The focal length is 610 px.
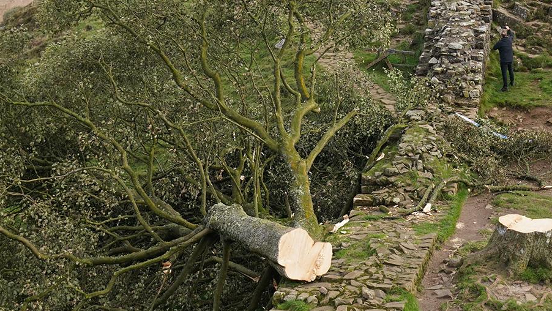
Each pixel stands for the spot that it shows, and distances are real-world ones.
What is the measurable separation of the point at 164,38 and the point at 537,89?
1122 centimetres

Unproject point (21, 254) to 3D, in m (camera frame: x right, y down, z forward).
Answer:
(-5.07, 1.97, 12.12)

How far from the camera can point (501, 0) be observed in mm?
22647

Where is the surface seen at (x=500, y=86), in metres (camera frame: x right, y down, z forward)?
(6.99, -2.16, 19.16)

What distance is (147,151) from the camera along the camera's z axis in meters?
13.8

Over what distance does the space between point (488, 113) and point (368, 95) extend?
359 centimetres

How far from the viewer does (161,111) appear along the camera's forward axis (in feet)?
44.0

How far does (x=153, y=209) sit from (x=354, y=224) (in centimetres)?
393

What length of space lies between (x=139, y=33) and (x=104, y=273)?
5587 mm

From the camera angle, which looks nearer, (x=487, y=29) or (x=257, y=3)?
(x=257, y=3)

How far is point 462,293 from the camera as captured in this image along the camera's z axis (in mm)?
9294

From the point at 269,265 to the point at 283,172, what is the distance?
482 centimetres

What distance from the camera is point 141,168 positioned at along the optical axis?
20.1 m

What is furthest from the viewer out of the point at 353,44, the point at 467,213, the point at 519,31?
the point at 519,31

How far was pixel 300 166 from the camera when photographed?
12.3 m

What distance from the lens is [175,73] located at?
1351cm

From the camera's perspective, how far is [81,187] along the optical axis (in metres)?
13.0

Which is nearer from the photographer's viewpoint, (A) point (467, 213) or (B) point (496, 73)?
(A) point (467, 213)

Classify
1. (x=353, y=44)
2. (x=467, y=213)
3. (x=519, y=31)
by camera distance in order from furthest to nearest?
(x=519, y=31), (x=353, y=44), (x=467, y=213)

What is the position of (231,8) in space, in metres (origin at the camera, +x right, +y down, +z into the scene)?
(-1.13, -3.68, 15.38)

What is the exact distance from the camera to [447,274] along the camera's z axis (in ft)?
33.3

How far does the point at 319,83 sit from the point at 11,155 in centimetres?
944

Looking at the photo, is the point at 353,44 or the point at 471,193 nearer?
the point at 471,193
